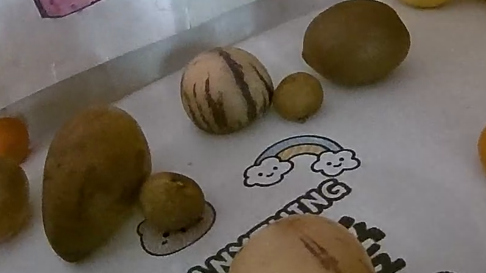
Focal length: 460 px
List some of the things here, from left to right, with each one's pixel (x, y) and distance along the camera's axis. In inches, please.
1. small brown kiwi: [170, 202]; 7.8 in
2. small brown kiwi: [298, 97]; 10.0 in

